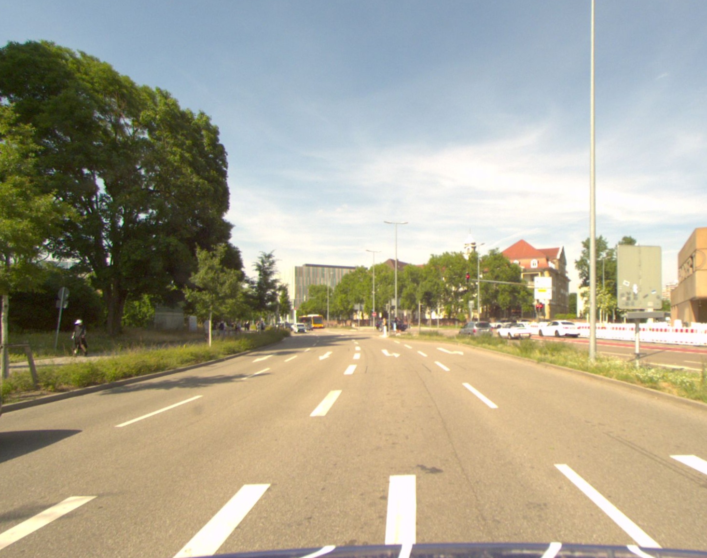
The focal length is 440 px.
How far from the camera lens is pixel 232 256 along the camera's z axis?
35.6m

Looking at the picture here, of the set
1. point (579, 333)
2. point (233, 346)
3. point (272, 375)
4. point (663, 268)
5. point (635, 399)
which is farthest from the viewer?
point (579, 333)

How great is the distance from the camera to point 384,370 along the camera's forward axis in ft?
48.4

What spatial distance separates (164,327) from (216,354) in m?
28.1

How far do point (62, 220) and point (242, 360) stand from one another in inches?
439

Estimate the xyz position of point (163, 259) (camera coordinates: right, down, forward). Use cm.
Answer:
(-1142, -100, 2906)

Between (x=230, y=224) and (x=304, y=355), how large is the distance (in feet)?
47.8

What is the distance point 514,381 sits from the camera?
10.9m

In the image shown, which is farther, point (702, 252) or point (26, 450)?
point (702, 252)

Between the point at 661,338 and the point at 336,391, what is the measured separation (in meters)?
29.5

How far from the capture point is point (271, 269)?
110 feet

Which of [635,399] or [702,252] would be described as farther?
[702,252]

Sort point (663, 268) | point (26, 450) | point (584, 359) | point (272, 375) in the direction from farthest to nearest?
point (272, 375) → point (584, 359) → point (663, 268) → point (26, 450)

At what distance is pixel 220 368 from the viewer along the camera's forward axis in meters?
17.9

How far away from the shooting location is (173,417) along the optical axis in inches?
332

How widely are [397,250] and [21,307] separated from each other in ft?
106

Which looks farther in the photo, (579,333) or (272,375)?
(579,333)

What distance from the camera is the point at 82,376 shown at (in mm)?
11766

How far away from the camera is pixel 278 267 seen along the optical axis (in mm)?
33767

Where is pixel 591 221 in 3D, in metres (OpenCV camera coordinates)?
(7.21, -1.74, 12.70)

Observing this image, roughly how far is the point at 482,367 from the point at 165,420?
9.85 meters

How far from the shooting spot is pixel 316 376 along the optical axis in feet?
45.0

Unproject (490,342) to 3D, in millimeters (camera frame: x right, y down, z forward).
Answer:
(7779, 3559, 23662)
